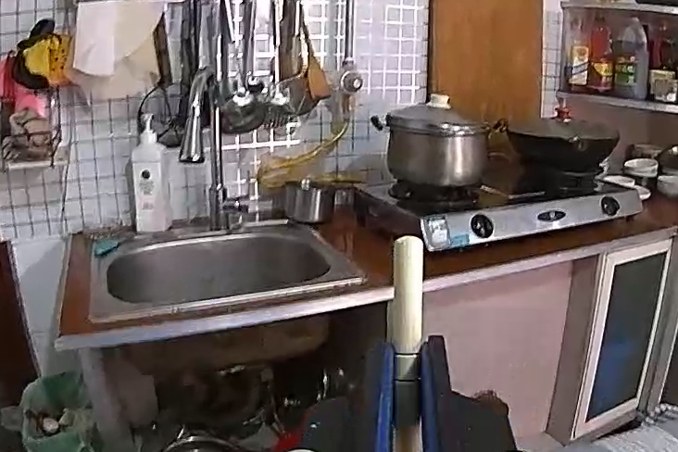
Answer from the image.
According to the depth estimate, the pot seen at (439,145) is 4.2 feet from the camera.
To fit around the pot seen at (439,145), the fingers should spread 0.8 feet.
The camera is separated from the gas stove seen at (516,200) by 4.4 feet.
